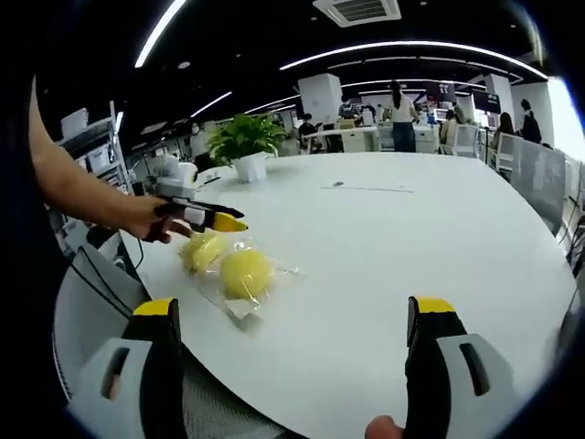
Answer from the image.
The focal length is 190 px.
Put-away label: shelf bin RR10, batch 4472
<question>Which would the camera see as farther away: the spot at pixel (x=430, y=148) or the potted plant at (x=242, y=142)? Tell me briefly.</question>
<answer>The spot at pixel (x=430, y=148), it's more distant.</answer>
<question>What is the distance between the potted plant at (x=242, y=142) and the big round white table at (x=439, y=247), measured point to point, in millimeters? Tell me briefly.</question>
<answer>Just about 794 mm.</answer>
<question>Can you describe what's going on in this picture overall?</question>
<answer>A gripper with yellow-tipped jaws is held over a large white table in an open office, while an arm on the left holds a similar yellow-tipped tool. Yellow round items in clear plastic and a leafy green plant in a white pot are on the table. People are standing and sitting in the background under long strip lights.</answer>
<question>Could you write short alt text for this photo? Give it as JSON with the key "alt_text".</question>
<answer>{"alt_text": "Wide-angle view from a gripper over a white office table with plastic-wrapped yellow items and a potted plant"}</answer>
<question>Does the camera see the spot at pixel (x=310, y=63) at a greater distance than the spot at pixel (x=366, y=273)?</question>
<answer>yes</answer>
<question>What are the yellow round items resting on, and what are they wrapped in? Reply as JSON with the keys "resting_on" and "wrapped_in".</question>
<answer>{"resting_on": "white table", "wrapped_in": "clear plastic"}</answer>
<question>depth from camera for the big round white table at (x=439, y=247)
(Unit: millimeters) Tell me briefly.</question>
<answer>That's 260 mm.</answer>
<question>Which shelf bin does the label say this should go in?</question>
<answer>Shelf bin RR10</answer>
